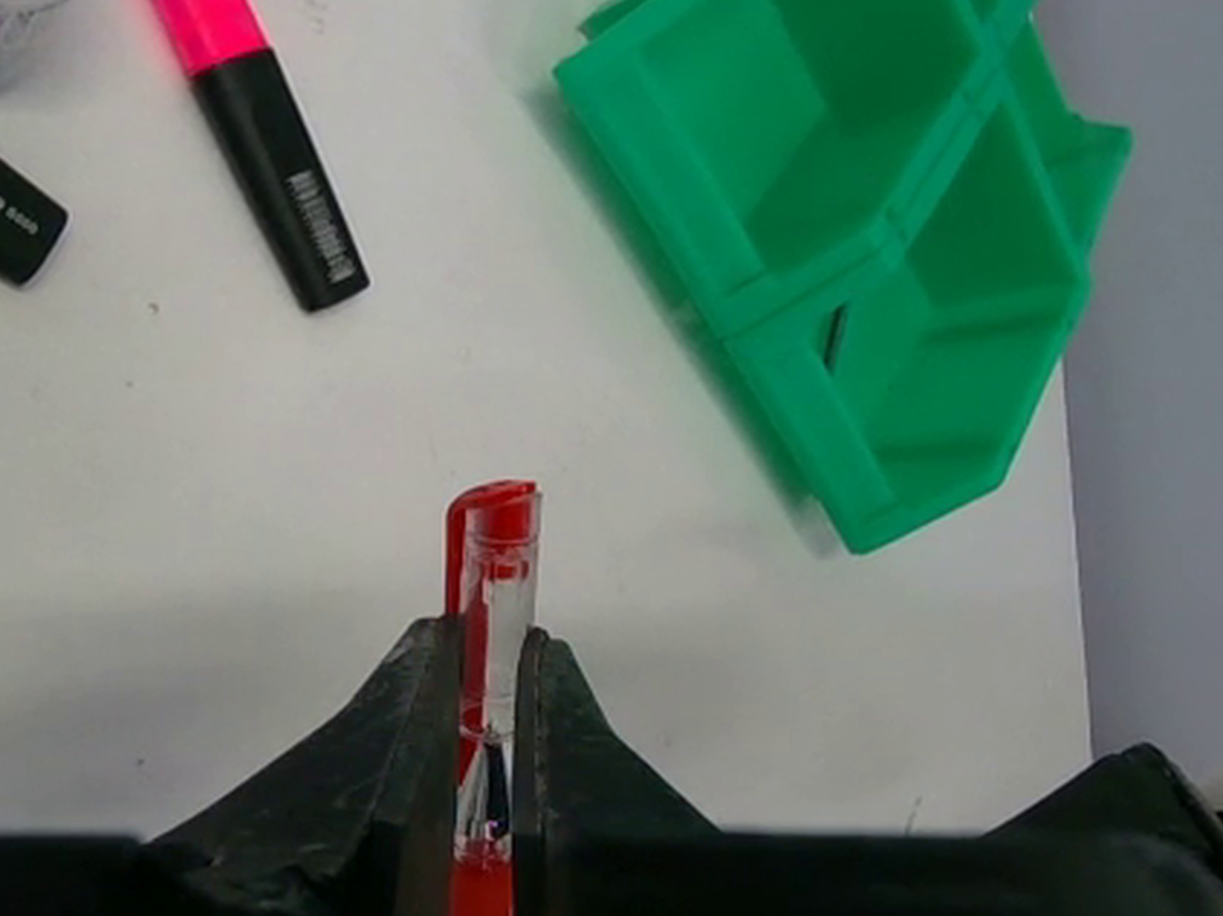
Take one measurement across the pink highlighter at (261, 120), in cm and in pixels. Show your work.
Actual span ≈ 2.5 cm
Opposite edges: (217, 141), (295, 105)
Span in pixels = √((295 − 217)² + (141 − 105)²) = 86 px
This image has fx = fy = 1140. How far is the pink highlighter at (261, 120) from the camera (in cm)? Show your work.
Distance = focal length × actual span / span in pixels = 1140 × 2.5 / 86 = 33.1 cm
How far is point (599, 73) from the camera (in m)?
0.39
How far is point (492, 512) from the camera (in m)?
0.14
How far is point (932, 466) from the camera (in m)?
0.49
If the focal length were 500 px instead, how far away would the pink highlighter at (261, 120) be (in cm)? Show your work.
Distance = focal length × actual span / span in pixels = 500 × 2.5 / 86 = 14.5 cm
